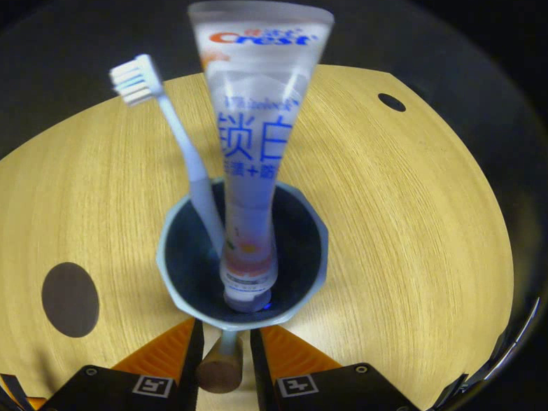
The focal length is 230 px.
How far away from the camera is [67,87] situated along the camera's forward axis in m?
0.19

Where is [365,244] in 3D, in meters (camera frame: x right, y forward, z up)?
(0.091, 0.204, -0.040)

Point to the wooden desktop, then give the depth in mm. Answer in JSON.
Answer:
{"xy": [404, 232], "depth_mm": 217}

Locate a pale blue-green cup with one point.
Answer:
(173, 290)

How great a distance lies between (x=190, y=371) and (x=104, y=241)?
0.17 m

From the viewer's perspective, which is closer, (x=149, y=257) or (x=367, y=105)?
(x=149, y=257)

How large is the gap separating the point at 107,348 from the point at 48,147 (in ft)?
1.18

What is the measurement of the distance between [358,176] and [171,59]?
1.086 ft

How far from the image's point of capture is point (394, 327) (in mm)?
168

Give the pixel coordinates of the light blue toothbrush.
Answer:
(187, 150)

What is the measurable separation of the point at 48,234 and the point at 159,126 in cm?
21.0

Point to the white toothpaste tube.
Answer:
(256, 141)

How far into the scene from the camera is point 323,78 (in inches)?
13.28

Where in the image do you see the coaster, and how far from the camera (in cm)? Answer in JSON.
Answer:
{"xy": [69, 299], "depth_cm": 13.3}

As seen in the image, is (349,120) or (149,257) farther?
(349,120)

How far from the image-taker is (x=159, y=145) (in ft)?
0.76

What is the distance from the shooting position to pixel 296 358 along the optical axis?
0.08 meters

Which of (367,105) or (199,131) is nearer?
(199,131)

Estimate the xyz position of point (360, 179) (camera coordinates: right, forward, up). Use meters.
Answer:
(0.098, 0.240, 0.034)

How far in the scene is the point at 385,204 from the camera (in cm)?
23.0

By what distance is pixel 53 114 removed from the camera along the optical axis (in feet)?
0.72

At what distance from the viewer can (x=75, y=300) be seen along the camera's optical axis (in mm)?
135
